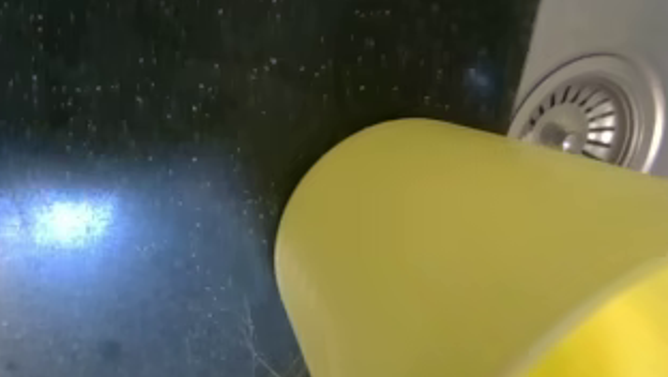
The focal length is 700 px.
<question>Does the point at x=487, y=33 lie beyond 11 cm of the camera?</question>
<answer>yes</answer>
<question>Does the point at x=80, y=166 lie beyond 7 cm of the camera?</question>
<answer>yes</answer>
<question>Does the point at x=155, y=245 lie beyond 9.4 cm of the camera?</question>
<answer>yes</answer>
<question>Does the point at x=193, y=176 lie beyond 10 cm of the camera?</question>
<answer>yes</answer>
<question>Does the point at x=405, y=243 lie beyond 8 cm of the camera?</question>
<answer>yes</answer>
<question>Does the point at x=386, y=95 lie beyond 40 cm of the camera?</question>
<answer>no</answer>
